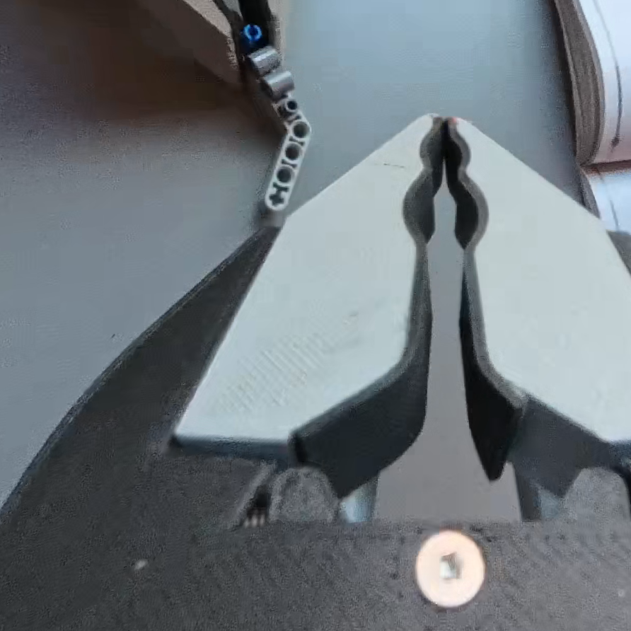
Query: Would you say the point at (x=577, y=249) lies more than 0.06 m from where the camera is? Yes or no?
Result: Yes.
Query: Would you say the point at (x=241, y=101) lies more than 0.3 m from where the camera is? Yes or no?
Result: No.
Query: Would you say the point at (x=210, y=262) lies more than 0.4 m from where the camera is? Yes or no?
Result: No.
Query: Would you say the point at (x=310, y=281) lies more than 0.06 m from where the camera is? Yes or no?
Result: Yes.
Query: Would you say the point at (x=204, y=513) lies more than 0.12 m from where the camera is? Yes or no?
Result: No.
